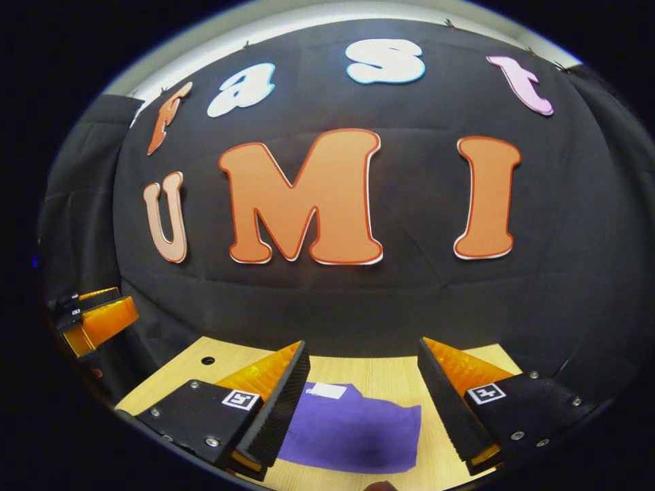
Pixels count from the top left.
### Please estimate how far pixel column 230, row 174 lies from pixel column 282, row 140. Answer in mm.
146

### I need to know: is pixel column 407, row 331 over 800 millimetres from the camera? Answer yes or no.
no

### Is pixel column 211, row 238 further back in the scene than pixel column 282, row 140? Answer yes or no.
yes

